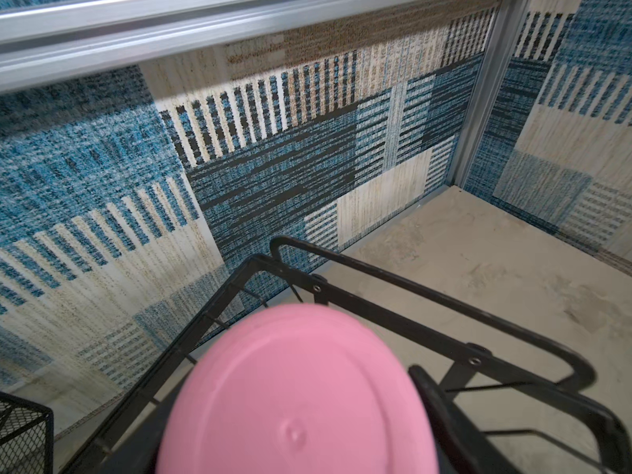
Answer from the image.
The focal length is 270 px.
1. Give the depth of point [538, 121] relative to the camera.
Approx. 49.4 cm
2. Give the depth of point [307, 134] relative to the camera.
Approx. 35.4 cm
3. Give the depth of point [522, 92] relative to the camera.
Approx. 49.3 cm
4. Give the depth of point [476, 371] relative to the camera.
Approx. 13.7 cm
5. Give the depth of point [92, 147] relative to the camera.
Approx. 21.9 cm
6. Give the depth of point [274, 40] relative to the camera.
Approx. 26.4 cm
